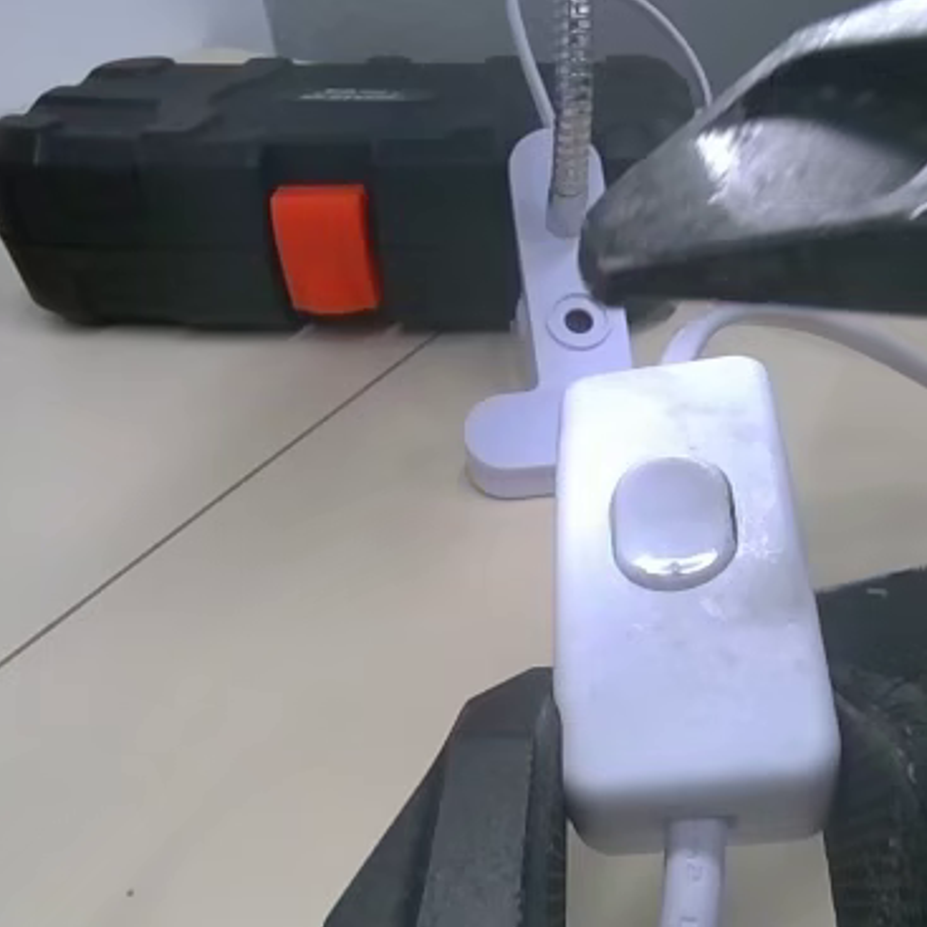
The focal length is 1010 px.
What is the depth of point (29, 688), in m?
0.22
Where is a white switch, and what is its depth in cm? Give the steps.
Location: (670, 501)
Edges: (612, 524), (733, 524)
Size in the image = 733 − 612 = 121 px
True size ≈ 1.1 cm
Distance from the camera = focal length × true size / size in the image = 1010 × 1.1 / 121 = 9.2 cm
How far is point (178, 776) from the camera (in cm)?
19.7
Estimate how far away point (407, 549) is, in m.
0.26
